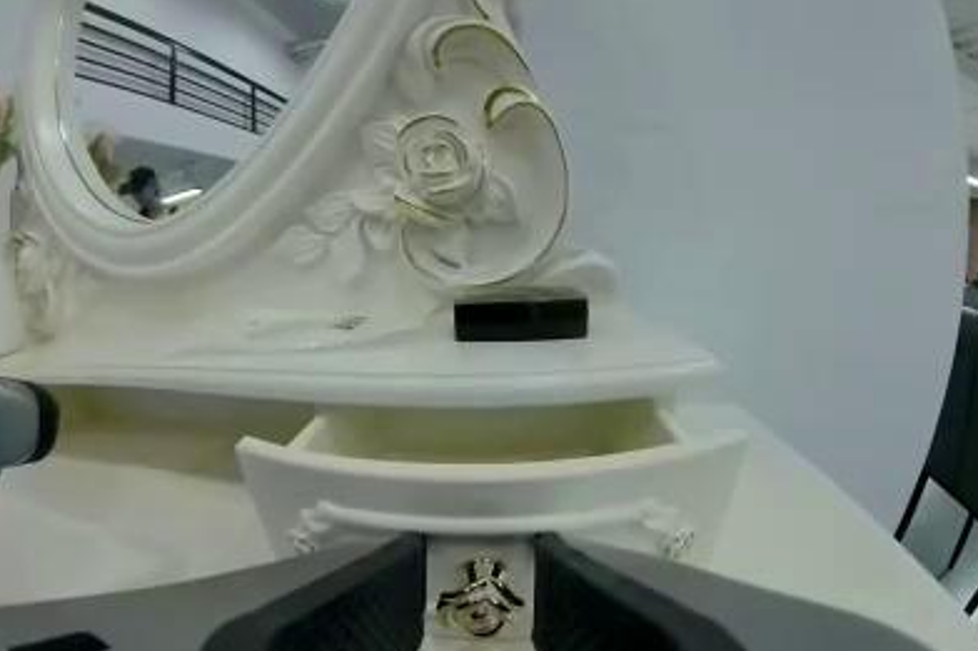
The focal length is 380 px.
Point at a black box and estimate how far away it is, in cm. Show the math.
Location: (517, 315)
Edges: (455, 314), (587, 314)
Apparent span = 587 - 455 = 132 px
True span: about 6.1 cm
Depth = focal length * true span / apparent span = 380 * 6.1 / 132 = 17.6 cm
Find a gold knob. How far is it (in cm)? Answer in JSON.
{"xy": [477, 597], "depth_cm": 10.7}
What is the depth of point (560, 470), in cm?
10.4
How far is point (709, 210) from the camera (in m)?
0.248
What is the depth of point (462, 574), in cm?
10.6
